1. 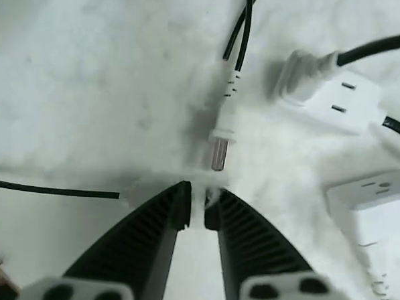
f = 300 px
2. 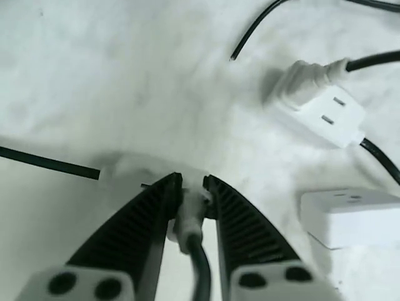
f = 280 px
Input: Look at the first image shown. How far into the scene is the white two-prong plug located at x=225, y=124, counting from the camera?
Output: I'd say 16.2 centimeters.
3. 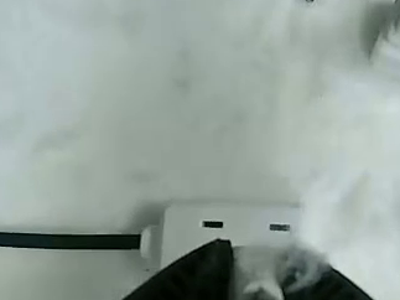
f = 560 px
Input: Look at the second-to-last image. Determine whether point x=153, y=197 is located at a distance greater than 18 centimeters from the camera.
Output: No.
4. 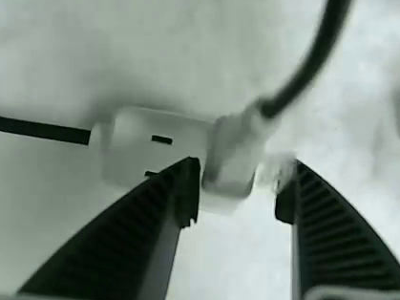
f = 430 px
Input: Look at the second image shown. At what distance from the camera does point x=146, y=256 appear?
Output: Roughly 8.8 centimeters from the viewpoint.
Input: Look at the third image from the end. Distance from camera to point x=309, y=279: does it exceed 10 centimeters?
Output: No.
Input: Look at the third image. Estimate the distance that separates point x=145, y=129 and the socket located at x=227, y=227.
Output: 4.8 centimeters or so.
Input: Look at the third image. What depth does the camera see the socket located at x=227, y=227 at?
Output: The camera is 19.6 centimeters from the socket located at x=227, y=227.
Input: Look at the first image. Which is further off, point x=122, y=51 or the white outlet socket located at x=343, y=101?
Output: It's point x=122, y=51.
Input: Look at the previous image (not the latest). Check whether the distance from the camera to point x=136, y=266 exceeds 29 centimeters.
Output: No.
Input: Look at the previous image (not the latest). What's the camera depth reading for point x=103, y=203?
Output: Looks like 20.7 centimeters.
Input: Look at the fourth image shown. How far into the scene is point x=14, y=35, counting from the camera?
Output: About 15.0 centimeters.
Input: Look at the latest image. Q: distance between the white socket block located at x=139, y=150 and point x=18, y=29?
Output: Somewhere around 5.9 centimeters.
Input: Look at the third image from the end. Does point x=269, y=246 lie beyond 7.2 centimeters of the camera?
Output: Yes.
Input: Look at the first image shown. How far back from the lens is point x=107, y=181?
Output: About 16.6 centimeters.
